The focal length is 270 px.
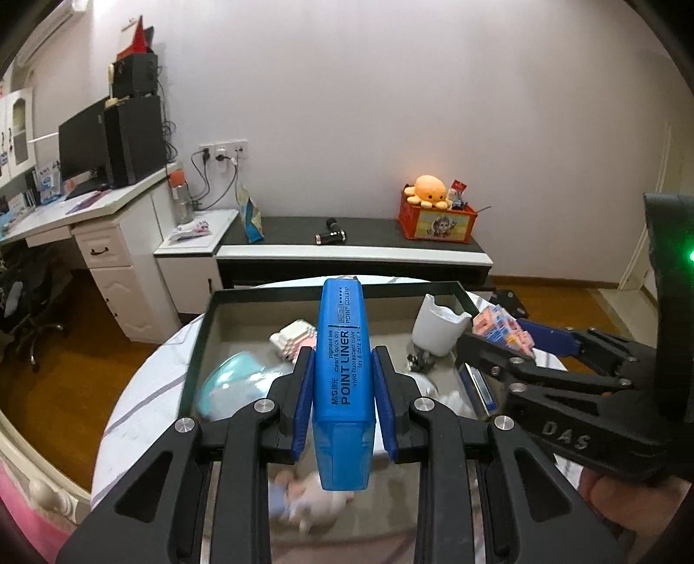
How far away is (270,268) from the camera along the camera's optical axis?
1.018m

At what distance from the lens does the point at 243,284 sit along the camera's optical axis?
1.078 meters

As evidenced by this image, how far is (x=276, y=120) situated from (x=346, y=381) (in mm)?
1214

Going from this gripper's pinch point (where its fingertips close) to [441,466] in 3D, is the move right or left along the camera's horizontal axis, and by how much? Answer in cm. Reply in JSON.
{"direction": "right", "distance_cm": 2.4}

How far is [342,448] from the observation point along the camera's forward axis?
87mm

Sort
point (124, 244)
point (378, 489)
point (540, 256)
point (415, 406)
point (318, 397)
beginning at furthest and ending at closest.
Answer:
point (540, 256) > point (124, 244) > point (378, 489) > point (318, 397) > point (415, 406)

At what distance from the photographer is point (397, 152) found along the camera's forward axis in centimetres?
111.6

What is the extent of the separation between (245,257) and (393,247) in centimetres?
58.8

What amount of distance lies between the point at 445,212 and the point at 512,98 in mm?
778

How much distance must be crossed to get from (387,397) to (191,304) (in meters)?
1.268

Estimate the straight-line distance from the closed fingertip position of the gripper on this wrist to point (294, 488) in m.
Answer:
0.105

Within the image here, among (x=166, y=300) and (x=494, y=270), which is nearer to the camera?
(x=166, y=300)

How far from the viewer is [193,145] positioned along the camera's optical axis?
1.013m

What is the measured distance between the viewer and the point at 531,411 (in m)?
0.073

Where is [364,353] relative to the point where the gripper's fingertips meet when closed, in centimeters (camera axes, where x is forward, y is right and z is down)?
(-2.1, 1.0, -0.6)

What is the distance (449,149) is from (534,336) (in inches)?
48.65

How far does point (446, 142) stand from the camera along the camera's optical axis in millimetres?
1081

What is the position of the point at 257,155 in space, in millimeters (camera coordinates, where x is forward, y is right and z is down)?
(1088, -383, -596)

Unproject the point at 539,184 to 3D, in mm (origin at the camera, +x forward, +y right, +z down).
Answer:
(1181, 1175, -601)

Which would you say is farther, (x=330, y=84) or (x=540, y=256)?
(x=540, y=256)

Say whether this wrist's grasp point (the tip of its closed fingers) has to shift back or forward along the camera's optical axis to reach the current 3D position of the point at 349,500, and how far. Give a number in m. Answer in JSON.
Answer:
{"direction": "forward", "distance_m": 0.027}

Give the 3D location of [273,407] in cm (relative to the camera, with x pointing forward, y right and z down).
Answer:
(7.4, -2.0, 3.7)

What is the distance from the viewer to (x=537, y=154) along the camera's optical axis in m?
1.072

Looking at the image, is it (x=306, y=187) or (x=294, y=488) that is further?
(x=306, y=187)

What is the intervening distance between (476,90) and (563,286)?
5.606 ft

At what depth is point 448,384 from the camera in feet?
0.813

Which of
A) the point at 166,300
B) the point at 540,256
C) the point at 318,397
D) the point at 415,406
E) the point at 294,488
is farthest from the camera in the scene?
the point at 540,256
